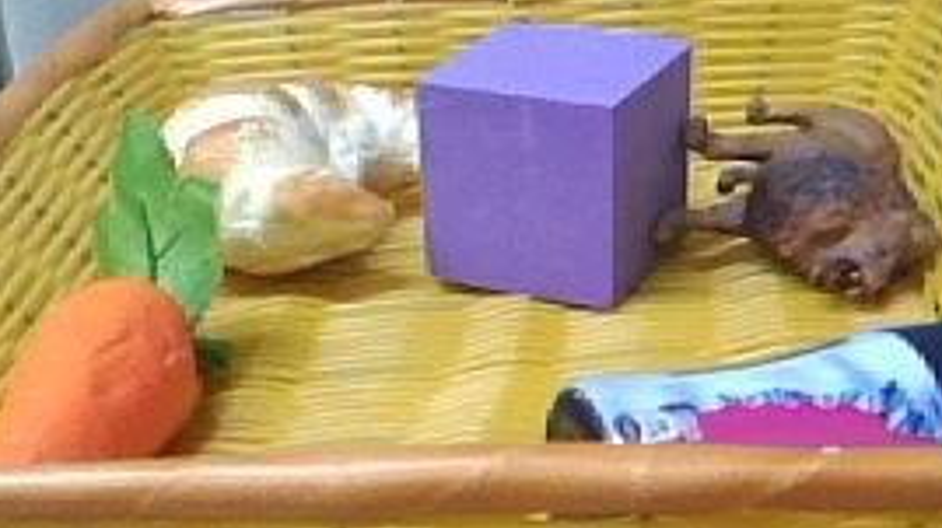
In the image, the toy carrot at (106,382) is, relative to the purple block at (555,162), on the left.
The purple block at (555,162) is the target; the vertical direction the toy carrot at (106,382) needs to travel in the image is up.
